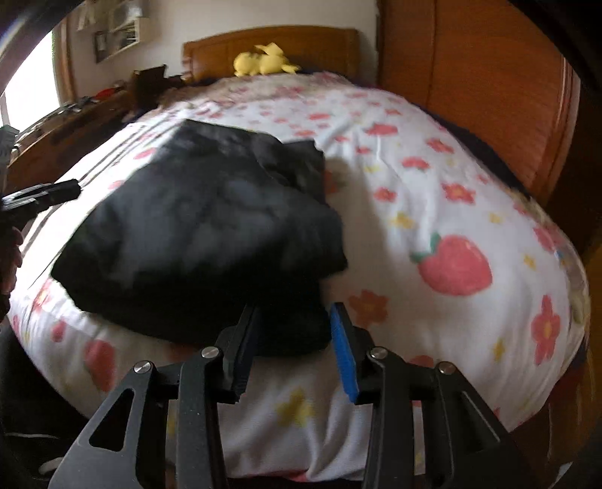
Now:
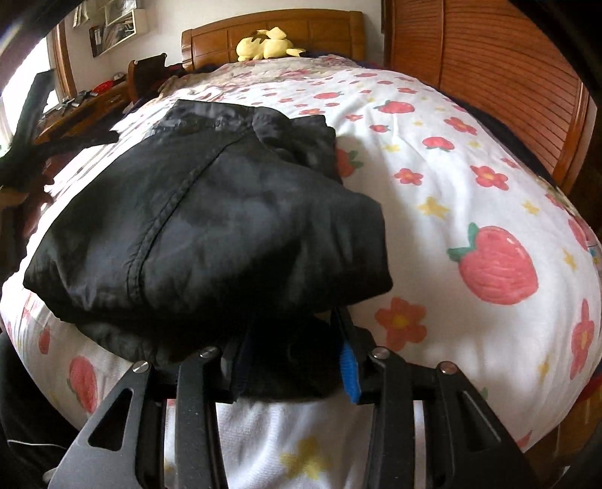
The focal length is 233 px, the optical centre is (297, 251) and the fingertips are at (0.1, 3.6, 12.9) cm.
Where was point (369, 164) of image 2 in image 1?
[351, 184]
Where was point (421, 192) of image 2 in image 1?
[393, 208]
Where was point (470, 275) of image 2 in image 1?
[429, 274]
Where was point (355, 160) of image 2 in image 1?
[339, 180]
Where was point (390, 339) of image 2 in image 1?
[360, 319]
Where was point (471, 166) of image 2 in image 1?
[442, 184]
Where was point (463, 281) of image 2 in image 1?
[421, 278]
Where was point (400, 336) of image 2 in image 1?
[368, 318]
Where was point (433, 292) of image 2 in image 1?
[395, 286]
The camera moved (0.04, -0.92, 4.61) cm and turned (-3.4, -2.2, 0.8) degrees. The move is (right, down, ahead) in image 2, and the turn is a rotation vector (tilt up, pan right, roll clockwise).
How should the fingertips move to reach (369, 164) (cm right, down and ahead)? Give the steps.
Match in image 1: (351, 184)
Lens distortion: small
Without the rotation = (351, 184) rotated by (3.4, 2.2, -0.8) degrees = (361, 167)
Disparity in x = 361 - 369 = -8 px, too small to triangulate
Depth by eye ≈ 25.2 cm
Right of the camera ≈ 8.5 cm
Down from the camera ≈ -10.3 cm
From the fingertips = (right, down, depth) - fingertips = (8.5, -10.3, 25.2) - (0.1, 3.6, 12.9) = (8.4, -13.9, 12.3) cm
Between the fingers? no
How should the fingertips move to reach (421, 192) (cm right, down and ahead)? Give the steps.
Match in image 1: (393, 208)
Lens distortion: too large to triangulate
Depth by eye ≈ 20.2 cm
Right of the camera ≈ 12.3 cm
Down from the camera ≈ -5.9 cm
From the fingertips = (right, down, depth) - fingertips = (12.3, -5.9, 20.2) - (0.1, 3.6, 12.9) = (12.2, -9.5, 7.3) cm
Between the fingers? no
